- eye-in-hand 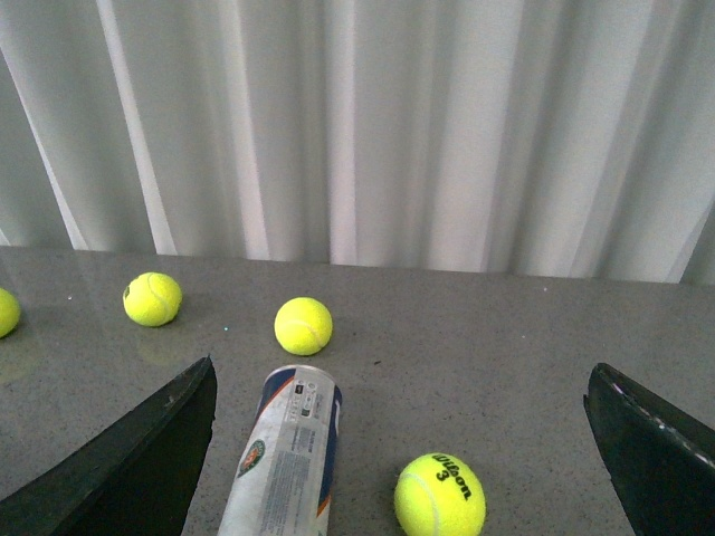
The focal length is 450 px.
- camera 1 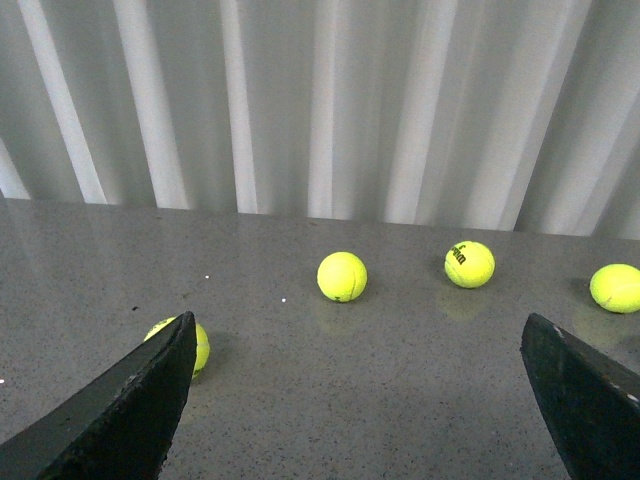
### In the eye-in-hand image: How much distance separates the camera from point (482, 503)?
0.321 m.

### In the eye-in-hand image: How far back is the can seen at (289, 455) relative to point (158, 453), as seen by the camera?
0.246 m.

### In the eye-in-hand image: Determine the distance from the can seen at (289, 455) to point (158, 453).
0.266 m.

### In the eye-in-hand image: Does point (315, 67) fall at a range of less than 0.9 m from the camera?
Yes.

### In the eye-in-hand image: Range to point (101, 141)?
0.671 m.

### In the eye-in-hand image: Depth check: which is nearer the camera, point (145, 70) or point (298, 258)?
Point (145, 70).

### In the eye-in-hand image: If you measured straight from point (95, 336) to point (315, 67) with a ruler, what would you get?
0.448 m.

